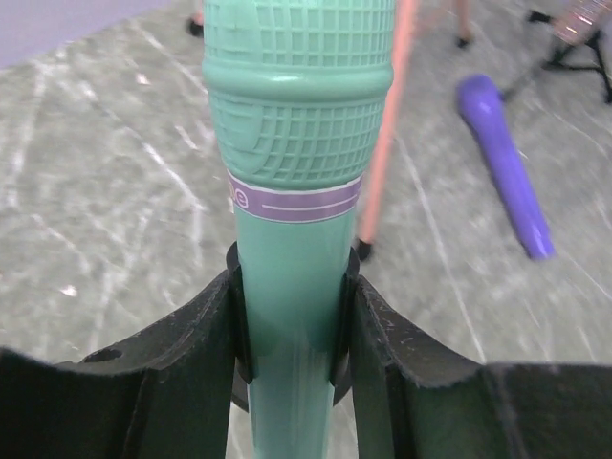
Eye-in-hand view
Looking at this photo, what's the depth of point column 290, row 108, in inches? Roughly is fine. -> 3
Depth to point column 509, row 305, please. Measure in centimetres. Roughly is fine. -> 45
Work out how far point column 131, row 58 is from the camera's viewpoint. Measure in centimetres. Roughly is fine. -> 49
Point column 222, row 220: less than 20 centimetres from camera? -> no
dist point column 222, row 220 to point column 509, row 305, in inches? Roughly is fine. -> 13
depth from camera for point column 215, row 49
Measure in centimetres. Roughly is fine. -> 9
